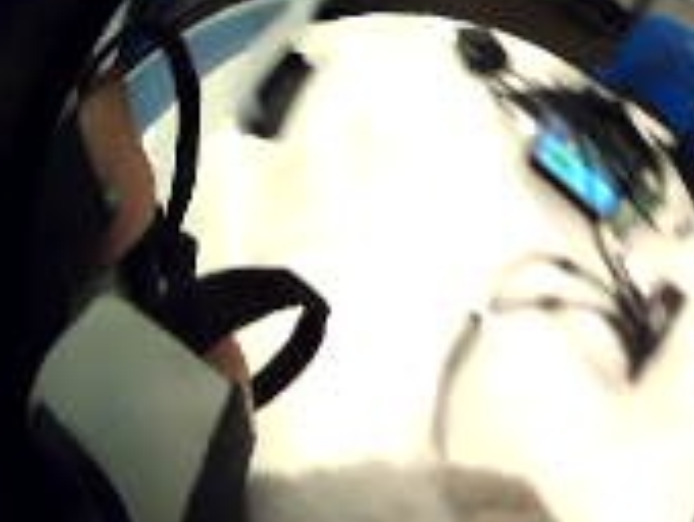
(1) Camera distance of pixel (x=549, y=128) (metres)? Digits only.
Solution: 0.301
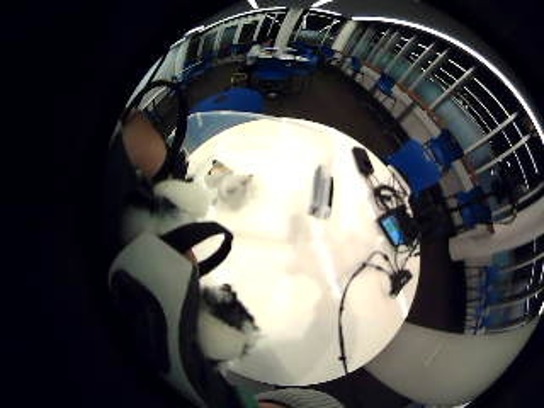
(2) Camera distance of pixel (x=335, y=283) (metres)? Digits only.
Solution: 0.352
